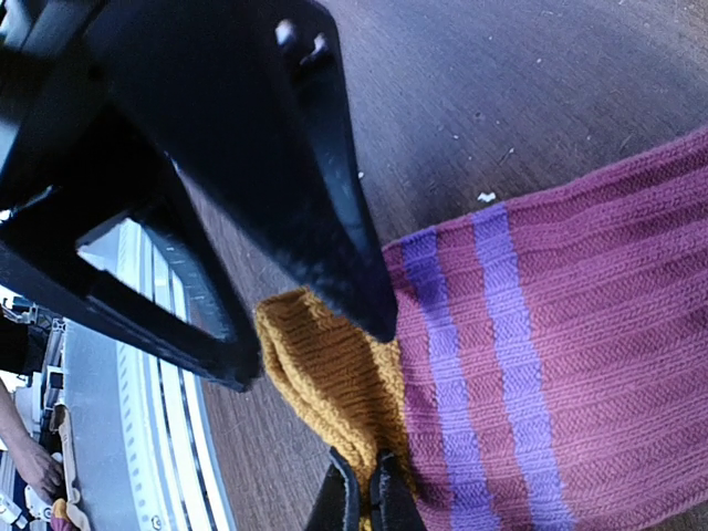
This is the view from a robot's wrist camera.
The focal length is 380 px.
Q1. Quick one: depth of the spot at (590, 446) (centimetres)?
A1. Estimated at 6.1 cm.

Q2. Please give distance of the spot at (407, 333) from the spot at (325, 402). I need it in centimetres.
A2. Approximately 2.7 cm.

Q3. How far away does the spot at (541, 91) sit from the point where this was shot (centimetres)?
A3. I'd say 9.2 cm.

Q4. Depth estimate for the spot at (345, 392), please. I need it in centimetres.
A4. It's about 8.8 cm away.

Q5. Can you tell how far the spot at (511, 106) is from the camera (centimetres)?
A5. It's about 9.7 cm away.

